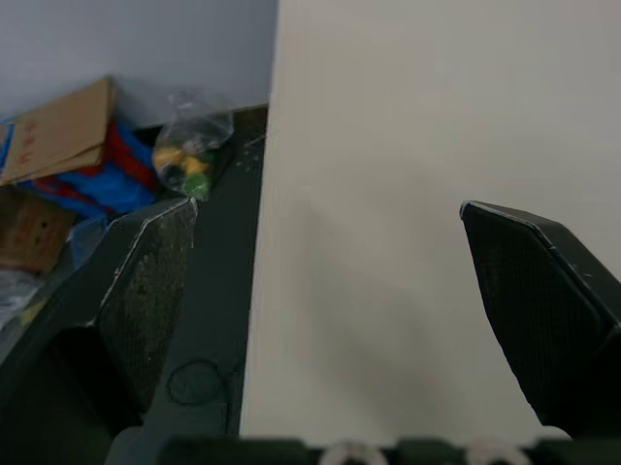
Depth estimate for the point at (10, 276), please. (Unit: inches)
38.3
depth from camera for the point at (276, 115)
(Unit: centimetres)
20.1
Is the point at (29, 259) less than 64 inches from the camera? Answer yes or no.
yes
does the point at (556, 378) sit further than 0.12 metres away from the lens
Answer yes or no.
no
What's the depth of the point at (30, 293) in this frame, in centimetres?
102.0
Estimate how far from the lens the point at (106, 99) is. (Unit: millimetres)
809
